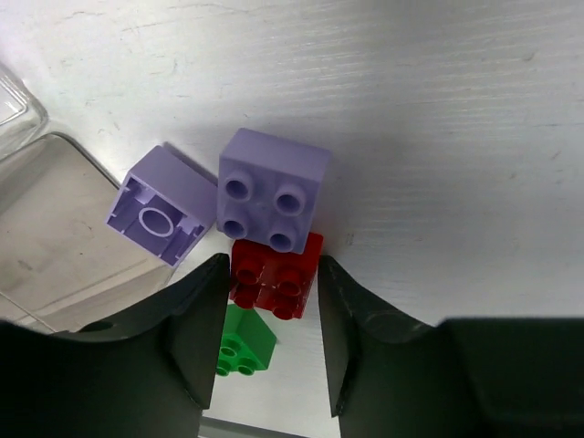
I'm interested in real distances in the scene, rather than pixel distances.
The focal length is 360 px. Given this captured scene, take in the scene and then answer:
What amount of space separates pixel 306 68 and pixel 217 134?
3.9 cm

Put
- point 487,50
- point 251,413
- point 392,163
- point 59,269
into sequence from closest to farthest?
1. point 487,50
2. point 392,163
3. point 59,269
4. point 251,413

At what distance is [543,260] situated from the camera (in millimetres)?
124

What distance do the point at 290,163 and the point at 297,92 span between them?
2.2cm

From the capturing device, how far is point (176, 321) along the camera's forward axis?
8.1cm

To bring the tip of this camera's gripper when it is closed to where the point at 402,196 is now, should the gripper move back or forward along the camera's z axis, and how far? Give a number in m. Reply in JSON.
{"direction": "back", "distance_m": 0.028}

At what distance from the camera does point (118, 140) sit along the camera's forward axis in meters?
0.136

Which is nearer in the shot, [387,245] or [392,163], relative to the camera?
[392,163]

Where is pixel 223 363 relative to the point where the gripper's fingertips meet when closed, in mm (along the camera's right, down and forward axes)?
(-27, 56, 35)

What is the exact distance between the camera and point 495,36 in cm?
8.7

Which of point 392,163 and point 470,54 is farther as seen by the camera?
point 392,163

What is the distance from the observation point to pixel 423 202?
0.121 meters

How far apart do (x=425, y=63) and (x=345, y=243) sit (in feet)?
0.229

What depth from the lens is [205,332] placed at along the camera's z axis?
11.0cm

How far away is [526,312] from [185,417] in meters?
0.132

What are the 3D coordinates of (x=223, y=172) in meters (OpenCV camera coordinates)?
(-0.019, -0.015, 0.110)

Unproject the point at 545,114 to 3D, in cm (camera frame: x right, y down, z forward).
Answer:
(7.0, -2.9, 9.5)

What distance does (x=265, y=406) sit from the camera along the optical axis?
256mm

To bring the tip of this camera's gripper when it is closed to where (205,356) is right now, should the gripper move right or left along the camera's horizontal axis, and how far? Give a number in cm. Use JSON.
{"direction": "left", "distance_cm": 1.9}

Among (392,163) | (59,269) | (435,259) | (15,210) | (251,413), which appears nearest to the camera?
(392,163)

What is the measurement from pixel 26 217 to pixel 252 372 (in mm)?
140

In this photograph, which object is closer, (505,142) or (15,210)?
(505,142)

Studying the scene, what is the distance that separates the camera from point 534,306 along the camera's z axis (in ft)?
0.453

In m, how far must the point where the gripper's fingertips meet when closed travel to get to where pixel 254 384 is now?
0.128

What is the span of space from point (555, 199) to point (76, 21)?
0.159 meters

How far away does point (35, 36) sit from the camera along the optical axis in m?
0.117

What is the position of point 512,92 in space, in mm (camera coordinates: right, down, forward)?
(60, -35, 94)
